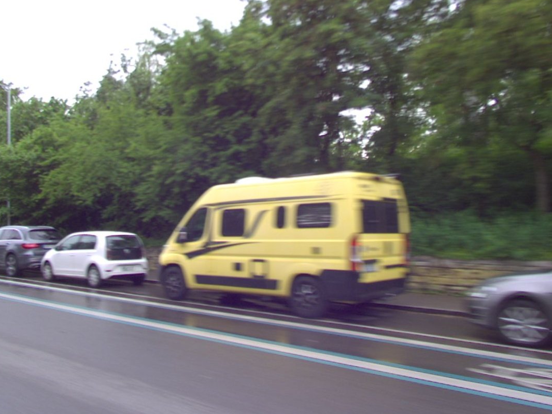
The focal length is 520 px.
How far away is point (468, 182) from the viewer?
46.1 feet

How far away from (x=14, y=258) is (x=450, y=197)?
13.4 m

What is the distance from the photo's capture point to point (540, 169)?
49.6 ft

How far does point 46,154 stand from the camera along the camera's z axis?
73.0 ft

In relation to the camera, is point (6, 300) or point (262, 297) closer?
point (262, 297)

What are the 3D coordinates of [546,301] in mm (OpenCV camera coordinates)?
(3555, 1221, 7287)

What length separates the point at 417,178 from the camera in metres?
15.7

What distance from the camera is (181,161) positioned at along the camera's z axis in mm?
15159

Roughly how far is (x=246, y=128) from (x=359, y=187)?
8137 mm

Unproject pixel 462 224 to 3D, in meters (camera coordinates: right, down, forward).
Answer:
(4.34, 0.40, 12.76)

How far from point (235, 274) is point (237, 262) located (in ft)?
0.75

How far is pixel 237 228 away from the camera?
10.6m

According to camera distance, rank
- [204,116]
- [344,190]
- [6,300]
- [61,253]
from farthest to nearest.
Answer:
[204,116], [61,253], [6,300], [344,190]

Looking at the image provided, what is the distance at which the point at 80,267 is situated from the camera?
13567mm

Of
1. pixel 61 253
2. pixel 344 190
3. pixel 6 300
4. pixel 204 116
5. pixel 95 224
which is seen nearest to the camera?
pixel 344 190

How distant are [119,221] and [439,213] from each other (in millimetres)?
13711

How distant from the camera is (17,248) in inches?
621

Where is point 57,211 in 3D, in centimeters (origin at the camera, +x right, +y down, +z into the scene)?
(-1005, 17, 2287)

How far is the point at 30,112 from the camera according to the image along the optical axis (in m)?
27.2

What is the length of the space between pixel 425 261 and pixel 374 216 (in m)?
3.31

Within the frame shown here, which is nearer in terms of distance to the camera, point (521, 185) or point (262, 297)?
point (262, 297)

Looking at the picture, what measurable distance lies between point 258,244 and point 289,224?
0.75m
